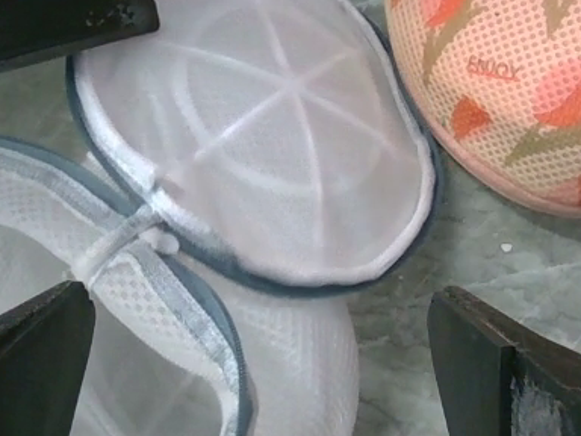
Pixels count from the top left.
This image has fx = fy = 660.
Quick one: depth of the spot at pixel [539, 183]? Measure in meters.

It's about 0.265 metres away.

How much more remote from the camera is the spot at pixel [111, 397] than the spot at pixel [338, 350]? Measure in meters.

by 0.103 metres

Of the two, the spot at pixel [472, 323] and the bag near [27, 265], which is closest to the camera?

The spot at pixel [472, 323], I think.

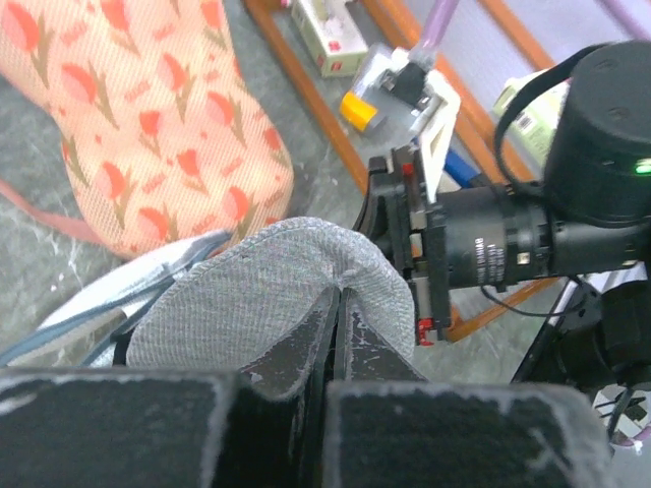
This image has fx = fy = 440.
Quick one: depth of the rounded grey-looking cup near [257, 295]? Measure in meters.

It's about 0.147 metres away.

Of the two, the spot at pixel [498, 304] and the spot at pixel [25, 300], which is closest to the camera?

The spot at pixel [25, 300], I think.

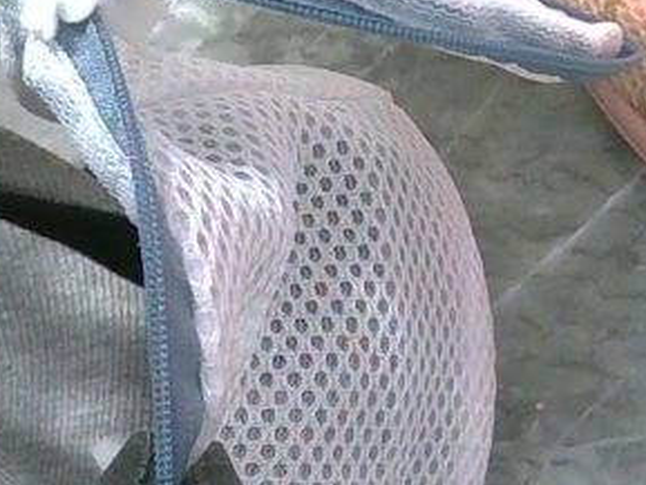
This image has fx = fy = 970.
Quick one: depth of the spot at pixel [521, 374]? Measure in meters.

It's about 0.241 metres away.

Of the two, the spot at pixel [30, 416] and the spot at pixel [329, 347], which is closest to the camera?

The spot at pixel [329, 347], I think.

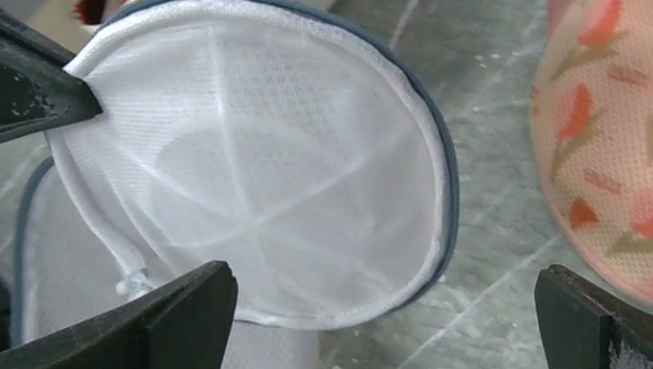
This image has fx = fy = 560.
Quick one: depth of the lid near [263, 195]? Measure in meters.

It's about 0.209 metres away.

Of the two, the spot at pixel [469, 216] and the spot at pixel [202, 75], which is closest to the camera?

The spot at pixel [202, 75], I think.

